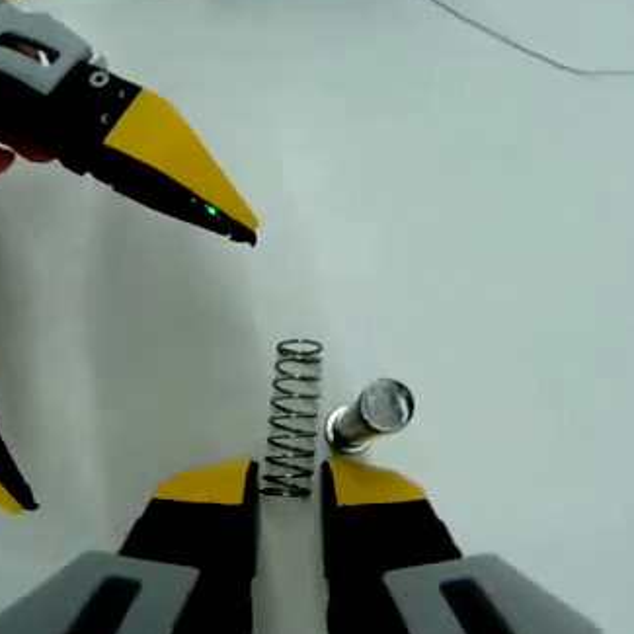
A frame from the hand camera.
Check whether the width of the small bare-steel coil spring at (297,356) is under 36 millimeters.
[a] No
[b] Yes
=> b
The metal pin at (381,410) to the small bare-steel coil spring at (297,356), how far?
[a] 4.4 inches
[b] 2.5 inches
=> b
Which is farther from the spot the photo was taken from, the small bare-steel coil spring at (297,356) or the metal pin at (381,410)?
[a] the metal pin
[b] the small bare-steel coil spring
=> b
